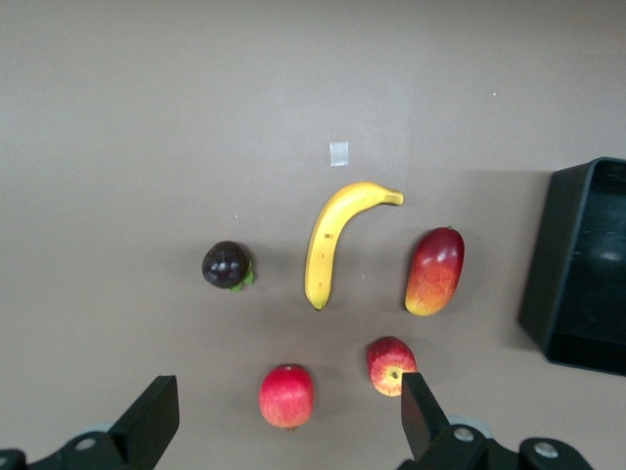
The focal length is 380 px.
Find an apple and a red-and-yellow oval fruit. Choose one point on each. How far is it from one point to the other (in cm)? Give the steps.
Apple: at (389, 356), depth: about 47.7 cm
Red-and-yellow oval fruit: at (440, 252), depth: about 46.4 cm
Offset in the image plane: about 14.5 cm
Depth offset = 47.7 - 46.4 = 1.3 cm
Total distance = sqrt(offset in the image plane^2 + depth offset^2) = sqrt(14.5^2 + 1.3^2) = 14.6 cm
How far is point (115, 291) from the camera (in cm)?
53.7
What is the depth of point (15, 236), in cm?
52.8
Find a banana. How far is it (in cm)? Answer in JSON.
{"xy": [355, 198], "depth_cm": 47.8}
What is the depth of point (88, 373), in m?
0.558
